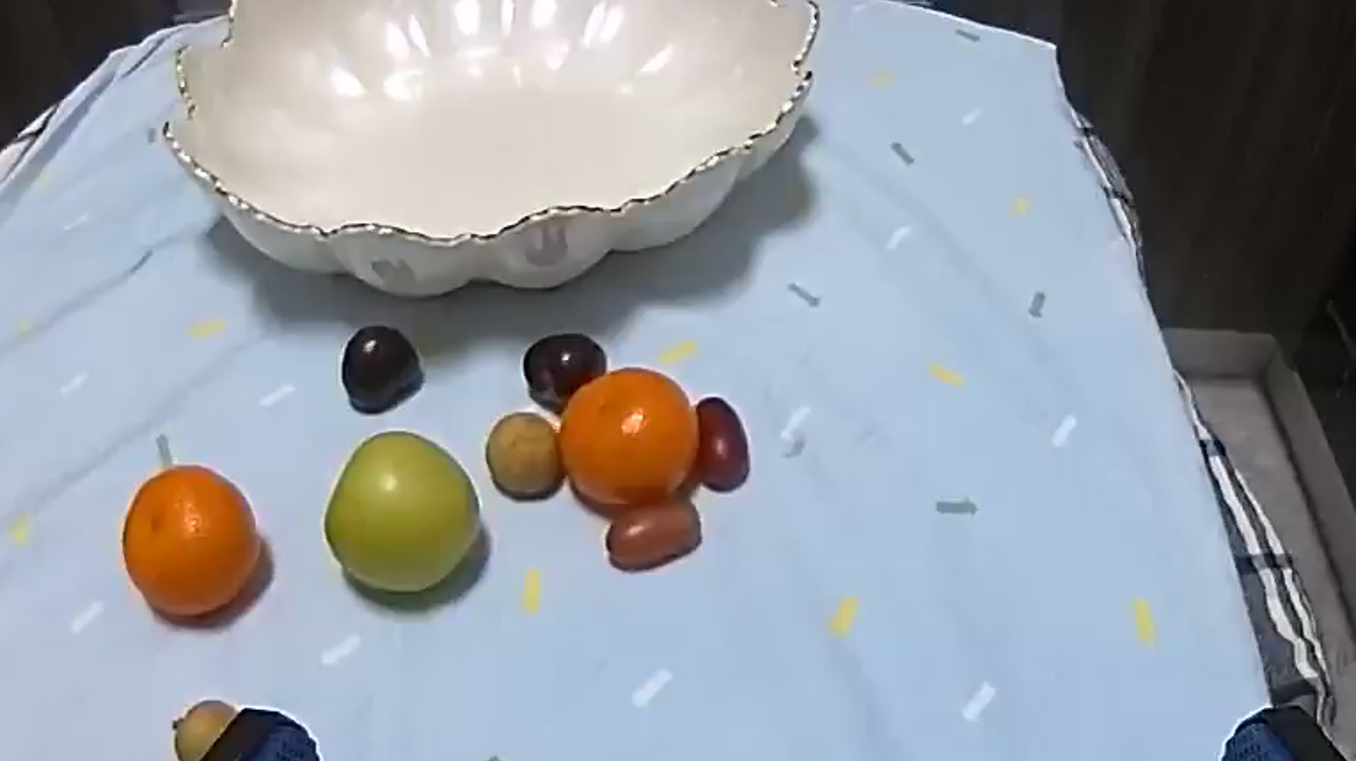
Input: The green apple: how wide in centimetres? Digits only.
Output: 4.5
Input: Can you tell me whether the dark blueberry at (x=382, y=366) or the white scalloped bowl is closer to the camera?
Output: dark blueberry
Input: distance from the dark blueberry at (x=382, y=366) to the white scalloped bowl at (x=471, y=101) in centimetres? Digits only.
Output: 19.4
